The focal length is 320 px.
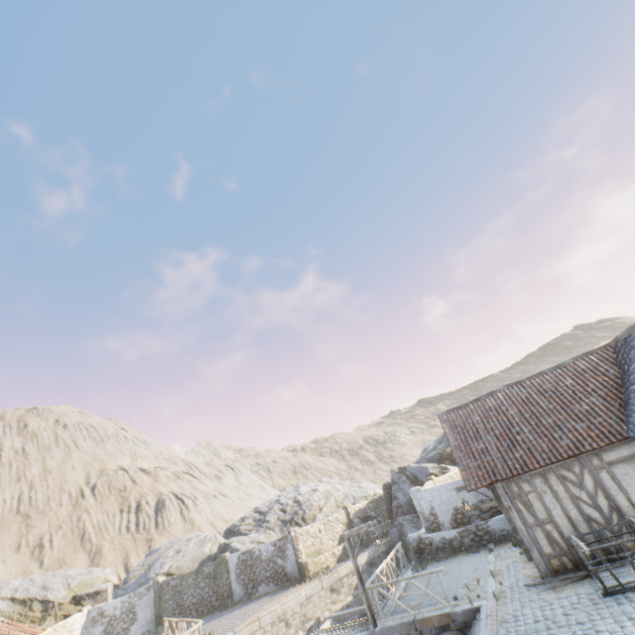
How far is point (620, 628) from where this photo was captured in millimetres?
6984

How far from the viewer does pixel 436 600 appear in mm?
11703

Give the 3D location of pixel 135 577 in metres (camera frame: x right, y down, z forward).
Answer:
(-17.10, 24.47, 29.83)

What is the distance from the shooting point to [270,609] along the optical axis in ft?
59.4

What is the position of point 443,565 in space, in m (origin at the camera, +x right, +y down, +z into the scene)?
(6.00, 11.83, 15.17)

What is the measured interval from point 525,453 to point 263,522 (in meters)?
29.6

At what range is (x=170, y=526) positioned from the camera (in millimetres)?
50812

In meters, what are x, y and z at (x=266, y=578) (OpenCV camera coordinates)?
(-3.80, 19.45, 23.62)

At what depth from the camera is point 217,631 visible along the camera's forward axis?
18250 mm

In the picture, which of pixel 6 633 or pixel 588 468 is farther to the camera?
pixel 6 633

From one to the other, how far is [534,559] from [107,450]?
296 feet

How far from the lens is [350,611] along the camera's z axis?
1445 cm

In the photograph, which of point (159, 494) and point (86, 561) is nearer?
point (86, 561)

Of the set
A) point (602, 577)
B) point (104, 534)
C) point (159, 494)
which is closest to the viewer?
point (602, 577)

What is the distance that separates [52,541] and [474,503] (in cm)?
5975

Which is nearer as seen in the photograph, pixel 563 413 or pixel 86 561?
pixel 563 413

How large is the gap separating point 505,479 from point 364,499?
2757 cm

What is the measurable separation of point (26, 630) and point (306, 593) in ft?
56.8

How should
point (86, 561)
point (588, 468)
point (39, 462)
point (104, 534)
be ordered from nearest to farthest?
point (588, 468) → point (86, 561) → point (104, 534) → point (39, 462)

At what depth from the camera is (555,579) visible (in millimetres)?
9812

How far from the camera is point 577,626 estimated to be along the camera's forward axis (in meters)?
7.55

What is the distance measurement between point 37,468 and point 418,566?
76406mm

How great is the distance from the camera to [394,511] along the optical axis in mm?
26516
